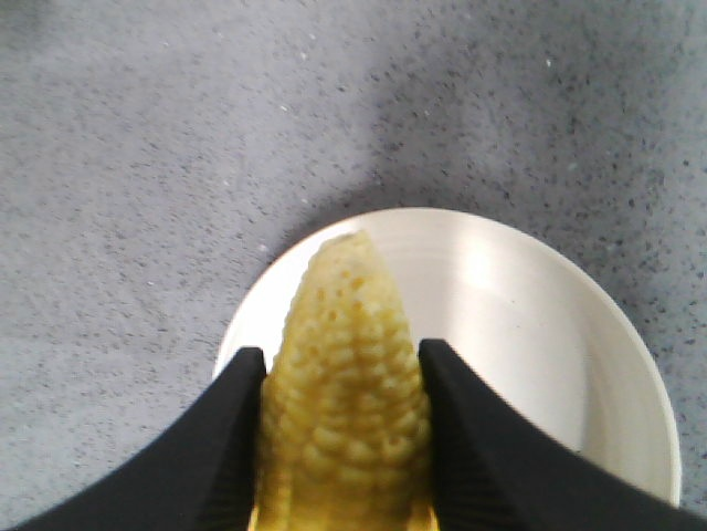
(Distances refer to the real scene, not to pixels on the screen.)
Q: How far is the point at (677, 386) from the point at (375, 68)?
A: 18.5 cm.
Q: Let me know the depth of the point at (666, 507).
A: 7.1 cm.
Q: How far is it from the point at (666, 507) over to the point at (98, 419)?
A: 29.9 cm.
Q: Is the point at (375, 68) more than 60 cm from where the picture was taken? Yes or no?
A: No.
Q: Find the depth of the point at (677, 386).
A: 21.2 cm.
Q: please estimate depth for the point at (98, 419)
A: 30.3 cm.
